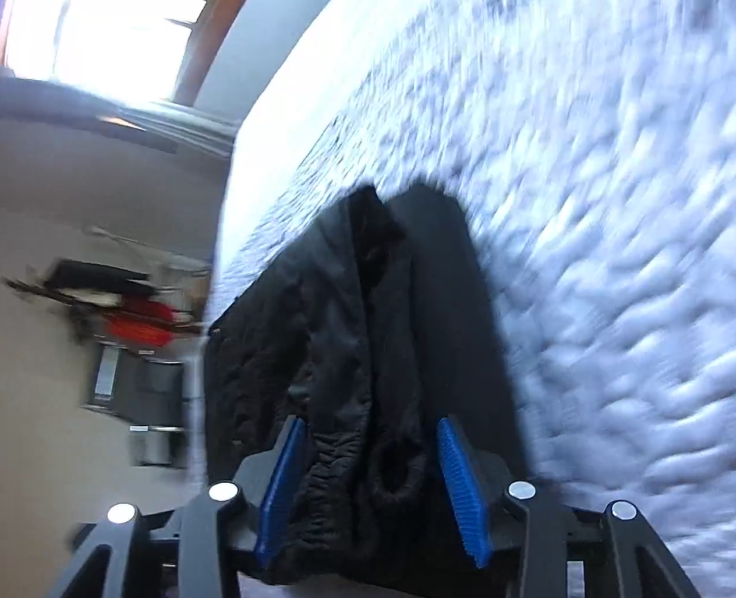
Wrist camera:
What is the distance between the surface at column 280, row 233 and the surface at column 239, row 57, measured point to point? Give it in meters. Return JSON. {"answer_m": 1.60}
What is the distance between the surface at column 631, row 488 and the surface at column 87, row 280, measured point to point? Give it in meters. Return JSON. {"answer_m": 2.34}
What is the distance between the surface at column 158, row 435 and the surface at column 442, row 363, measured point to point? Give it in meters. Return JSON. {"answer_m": 2.03}
